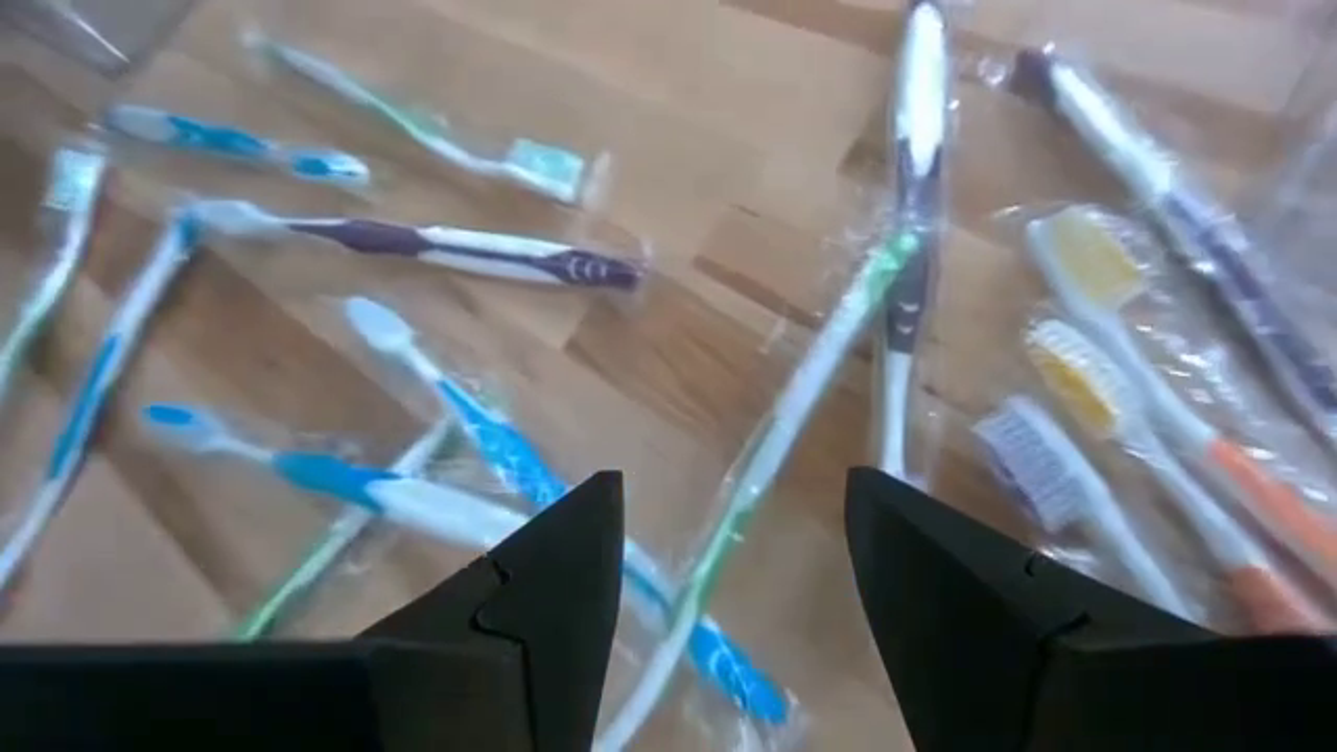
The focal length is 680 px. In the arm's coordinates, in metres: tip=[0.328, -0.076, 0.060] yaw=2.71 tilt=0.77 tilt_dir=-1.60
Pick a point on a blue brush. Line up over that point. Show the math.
Blue brush: pixel (508, 452)
Where the gripper would land: (824, 535)
Error right in the image ≈ -0.090 m
Error up in the image ≈ 0.026 m
Image right, in the arm's axes = (cos(yaw), sin(yaw)) = (cos(2.71), sin(2.71)) = (-0.908, 0.418)
Image up, in the arm's axes = (-sin(yaw), cos(yaw)) = (-0.418, -0.908)
Move = error right × image right + error up × image up = -0.090 × (-0.908, 0.418) + 0.026 × (-0.418, -0.908) = (0.071, -0.061) m
New position = tip + move = (0.328, -0.076) + (0.071, -0.061) = (0.399, -0.137) m
Length of the move = √(0.071² + (-0.061)²) = 0.094 m
Lined up before the move (within 0.02 m)? 0.094 ≥ 0.02, so no
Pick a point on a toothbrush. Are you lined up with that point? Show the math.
Toothbrush: pixel (494, 253)
Where the gripper would land: (824, 535)
Error right in the image ≈ -0.103 m
Error up in the image ≈ 0.094 m
Image right, in the arm's axes = (cos(yaw), sin(yaw)) = (cos(2.71), sin(2.71)) = (-0.908, 0.418)
Image up, in the arm's axes = (-sin(yaw), cos(yaw)) = (-0.418, -0.908)
Move = error right × image right + error up × image up = -0.103 × (-0.908, 0.418) + 0.094 × (-0.418, -0.908) = (0.054, -0.128) m
New position = tip + move = (0.328, -0.076) + (0.054, -0.128) = (0.382, -0.204) m
Length of the move = √(0.054² + (-0.128)²) = 0.139 m
Lined up (within 0.02 m)? 0.139 ≥ 0.02, so no
